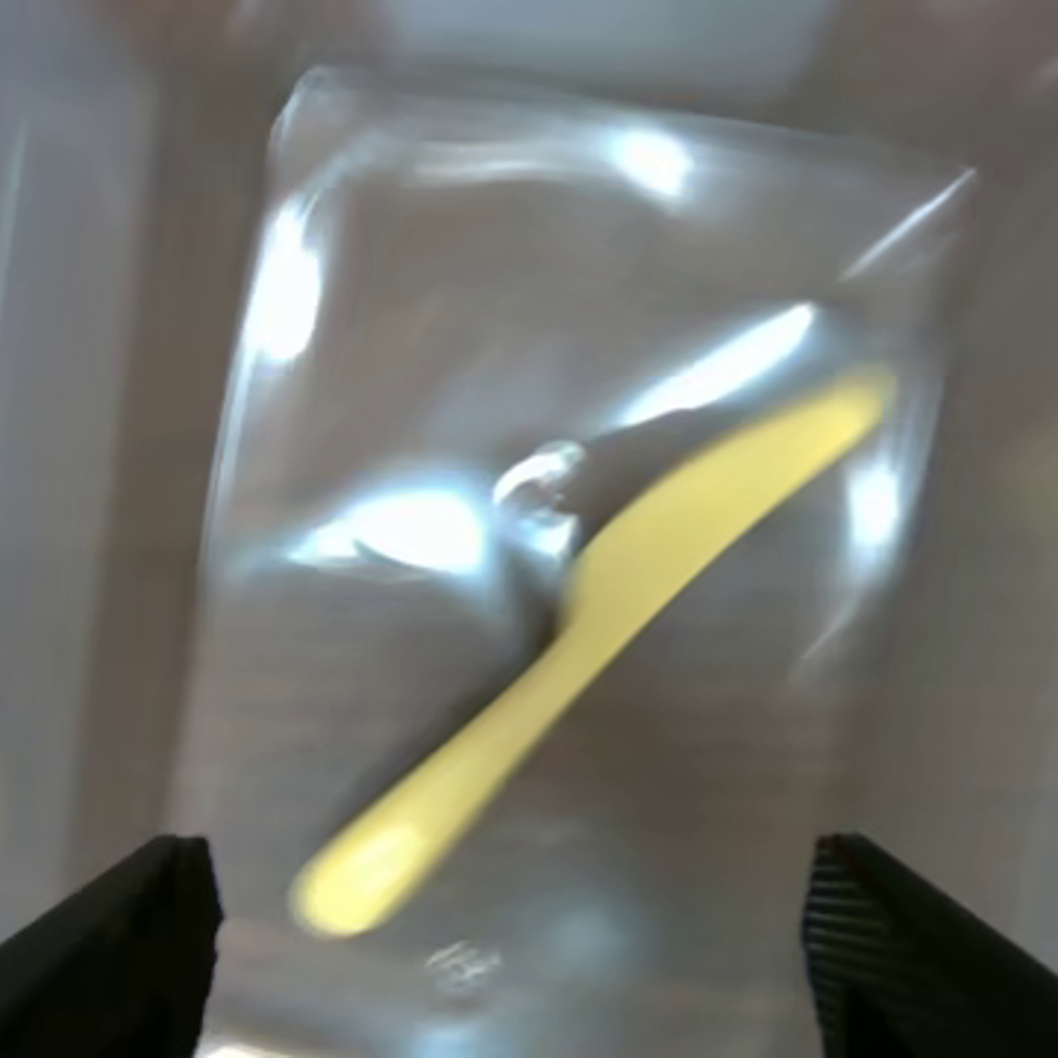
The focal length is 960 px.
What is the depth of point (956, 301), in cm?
21.5
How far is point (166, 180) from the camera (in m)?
0.232
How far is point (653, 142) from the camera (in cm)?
21.7
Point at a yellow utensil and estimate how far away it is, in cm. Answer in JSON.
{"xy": [736, 480], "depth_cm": 22.0}
